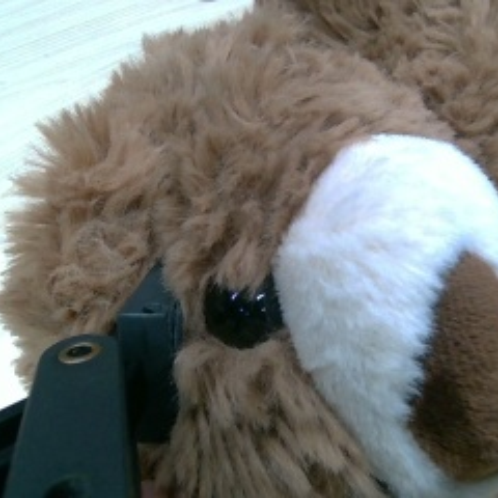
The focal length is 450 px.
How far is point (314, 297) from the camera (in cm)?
7.9
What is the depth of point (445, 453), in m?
0.07
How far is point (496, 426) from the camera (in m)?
0.07
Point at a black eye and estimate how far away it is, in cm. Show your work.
Location: (241, 314)
Endpoints: (207, 319), (279, 309)
Size in pixels = sqrt((279 - 207)^2 + (319 - 309)^2) = 73 px
Real size ≈ 1.4 cm
Distance = focal length * real size / size in pixels = 450 * 1.4 / 73 = 8.6 cm
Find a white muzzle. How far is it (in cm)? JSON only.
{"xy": [399, 281], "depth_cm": 7.3}
